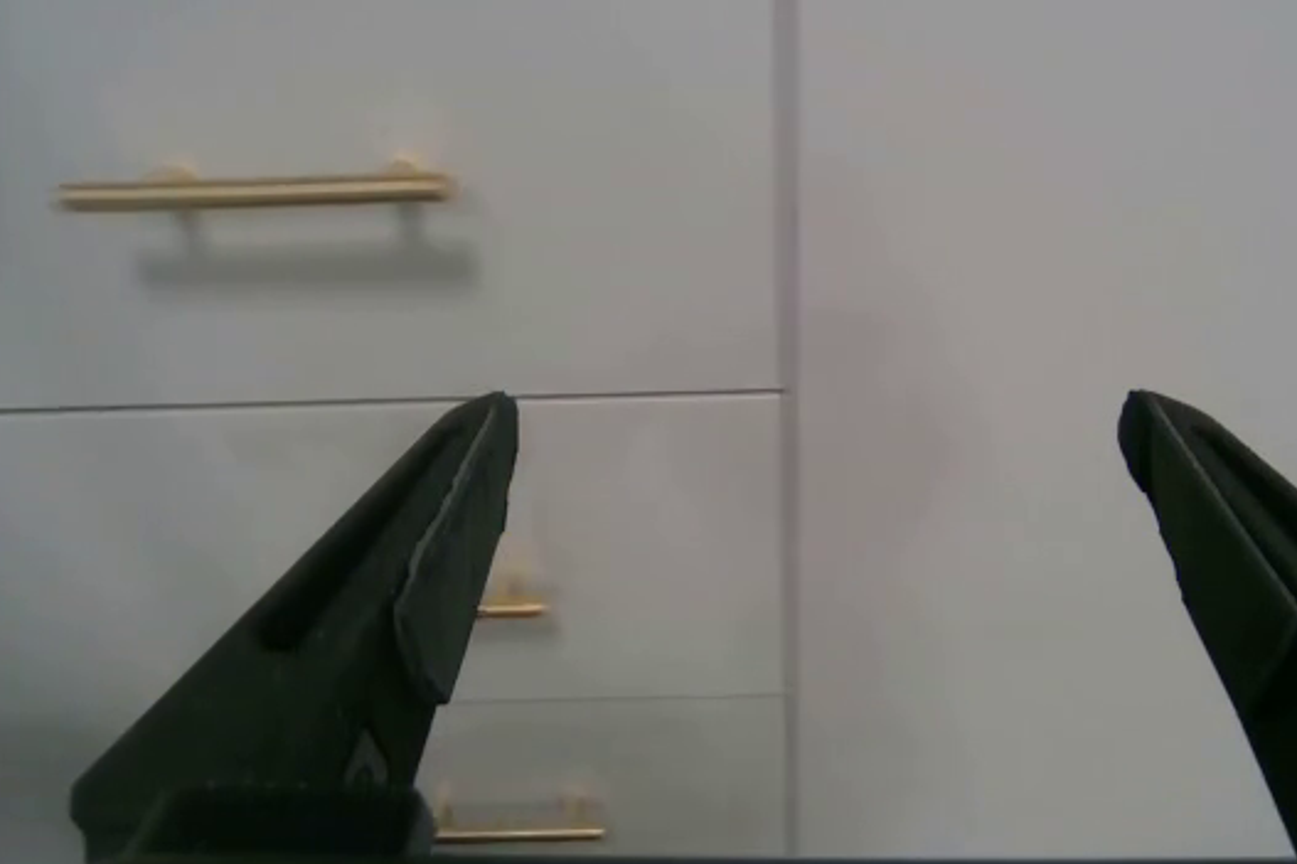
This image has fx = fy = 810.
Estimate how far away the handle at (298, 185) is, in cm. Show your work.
Actual size ≈ 14.2 cm
Edge pixels: (57, 193), (451, 180)
Size in the image = √((451 - 57)² + (193 - 180)²) = 394 px
Depth = focal length · actual size / size in the image = 810 · 14.2 / 394 = 29.2 cm
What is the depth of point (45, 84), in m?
0.285
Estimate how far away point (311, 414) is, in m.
0.373
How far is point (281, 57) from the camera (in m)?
0.283
